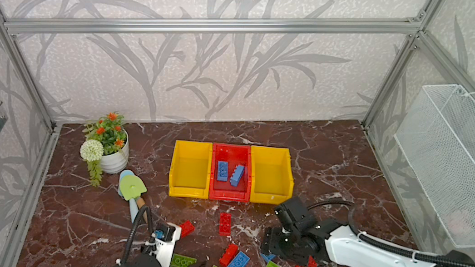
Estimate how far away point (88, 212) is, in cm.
99.8
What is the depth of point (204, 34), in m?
1.007
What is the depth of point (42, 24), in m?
0.954
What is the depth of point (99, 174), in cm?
96.9
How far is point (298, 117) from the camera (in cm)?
126.3
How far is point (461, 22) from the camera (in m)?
0.847
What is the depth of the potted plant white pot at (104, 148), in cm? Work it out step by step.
Edges: (81, 157), (128, 140)
Real span: about 14.8 cm
Apparent span = sqrt((128 - 81)^2 + (157 - 140)^2) = 50 px
Focal length: about 330 px
Distance from the camera = focal length * real span / apparent span = 330 * 14.8 / 50 = 97.7 cm
